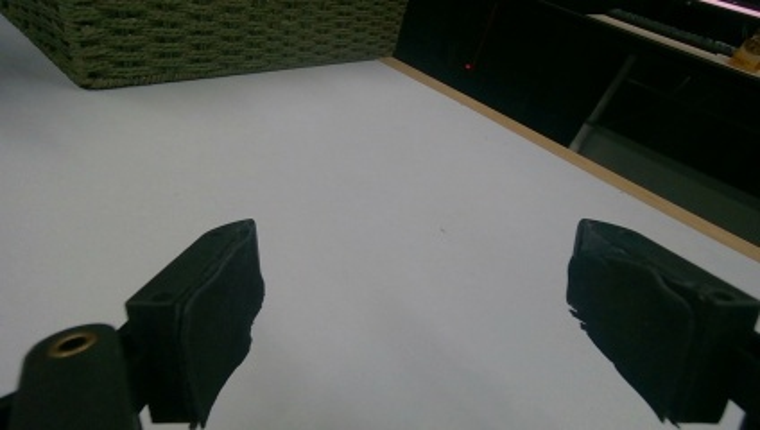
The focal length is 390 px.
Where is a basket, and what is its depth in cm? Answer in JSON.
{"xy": [117, 42], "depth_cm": 28.6}
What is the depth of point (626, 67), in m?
1.350
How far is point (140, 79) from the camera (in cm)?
30.9
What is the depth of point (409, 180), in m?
0.306
